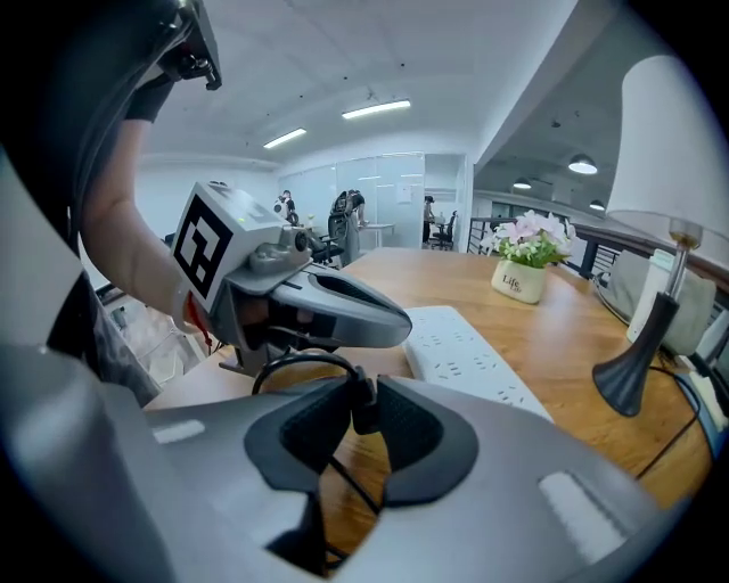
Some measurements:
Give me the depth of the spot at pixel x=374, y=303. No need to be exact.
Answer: 15 cm.
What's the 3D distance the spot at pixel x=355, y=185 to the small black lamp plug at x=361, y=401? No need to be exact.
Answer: 453 cm.
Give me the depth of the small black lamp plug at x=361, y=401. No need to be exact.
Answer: 10 cm.
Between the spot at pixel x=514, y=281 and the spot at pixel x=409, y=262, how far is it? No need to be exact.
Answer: 34 cm.
